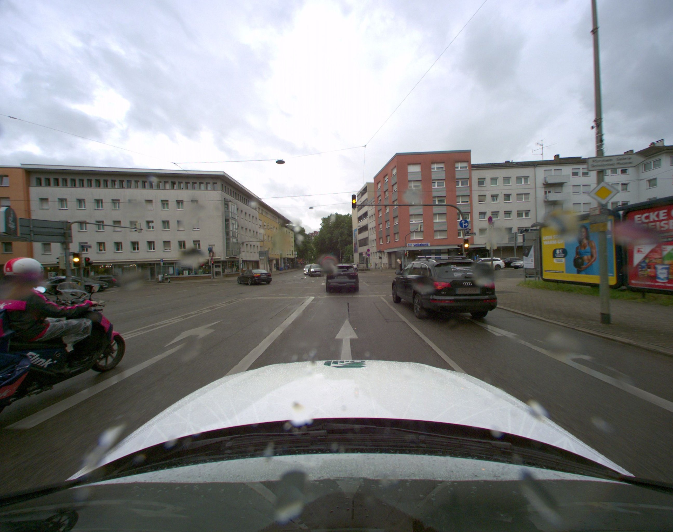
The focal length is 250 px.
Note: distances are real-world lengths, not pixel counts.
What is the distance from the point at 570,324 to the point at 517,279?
13920 millimetres

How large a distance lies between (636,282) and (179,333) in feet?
45.8

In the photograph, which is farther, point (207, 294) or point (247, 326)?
point (207, 294)

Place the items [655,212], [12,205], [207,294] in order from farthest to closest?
[12,205] → [207,294] → [655,212]

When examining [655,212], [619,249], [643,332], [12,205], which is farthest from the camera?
[12,205]

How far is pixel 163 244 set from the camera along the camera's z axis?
36501 mm

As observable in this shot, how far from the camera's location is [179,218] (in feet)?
120

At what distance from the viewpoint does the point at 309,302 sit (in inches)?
417

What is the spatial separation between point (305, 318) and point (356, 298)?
4.74 meters

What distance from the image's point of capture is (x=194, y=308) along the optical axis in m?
9.74

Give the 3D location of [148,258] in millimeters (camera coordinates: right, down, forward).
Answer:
(-27487, -913, 35883)

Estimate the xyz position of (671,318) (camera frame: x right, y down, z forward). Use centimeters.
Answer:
(789, 127, 601)

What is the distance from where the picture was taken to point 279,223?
73509mm

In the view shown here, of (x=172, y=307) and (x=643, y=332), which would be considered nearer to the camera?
(x=643, y=332)

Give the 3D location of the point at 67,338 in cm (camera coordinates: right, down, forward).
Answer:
(-297, 79, 273)

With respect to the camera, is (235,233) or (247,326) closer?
(247,326)

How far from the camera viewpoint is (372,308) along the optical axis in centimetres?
885

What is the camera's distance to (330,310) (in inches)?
335

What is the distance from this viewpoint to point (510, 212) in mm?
41723

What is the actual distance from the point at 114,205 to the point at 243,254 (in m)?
18.7

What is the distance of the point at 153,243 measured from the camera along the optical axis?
35.9 m

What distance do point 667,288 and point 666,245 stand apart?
1266 mm

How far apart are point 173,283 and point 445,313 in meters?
38.0
